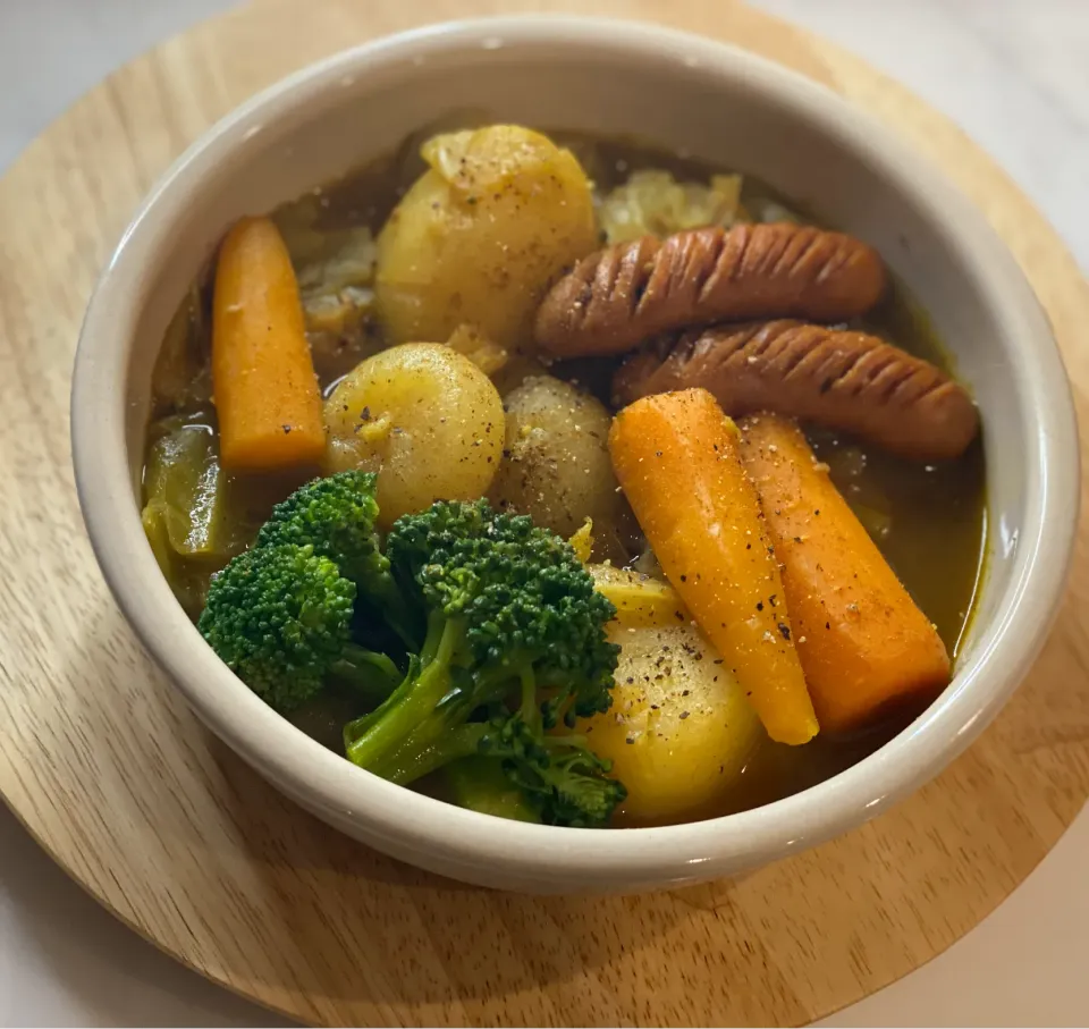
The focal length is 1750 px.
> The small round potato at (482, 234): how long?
Roughly 0.051 meters
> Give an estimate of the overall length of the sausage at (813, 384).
Roughly 0.068 meters
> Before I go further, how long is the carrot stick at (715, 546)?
Roughly 0.069 meters
